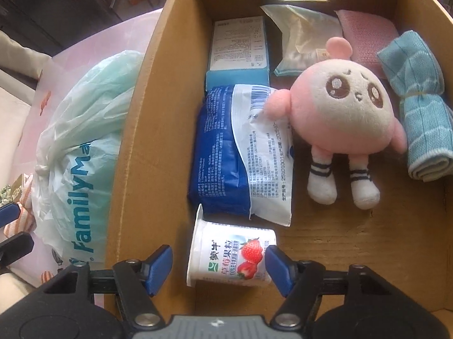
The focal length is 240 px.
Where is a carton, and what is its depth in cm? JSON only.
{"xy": [239, 44], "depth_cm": 24.9}
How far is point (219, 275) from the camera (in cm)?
13.7
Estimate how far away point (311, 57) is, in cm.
20.2
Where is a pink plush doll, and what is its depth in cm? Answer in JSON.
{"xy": [341, 115], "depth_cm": 15.3}
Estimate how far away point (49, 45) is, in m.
0.48
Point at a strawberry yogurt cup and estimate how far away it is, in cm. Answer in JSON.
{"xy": [233, 257], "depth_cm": 13.5}
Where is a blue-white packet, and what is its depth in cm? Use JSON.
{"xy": [239, 150], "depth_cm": 19.1}
